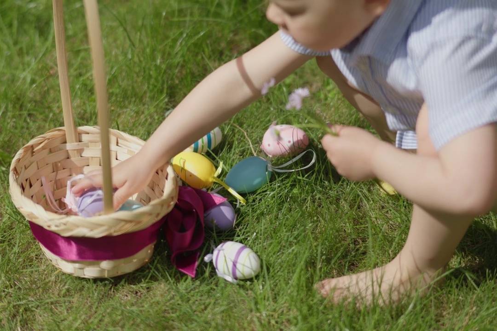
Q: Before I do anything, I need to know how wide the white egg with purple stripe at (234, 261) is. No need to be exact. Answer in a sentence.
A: The true width of the white egg with purple stripe at (234, 261) is 0.04 metres.
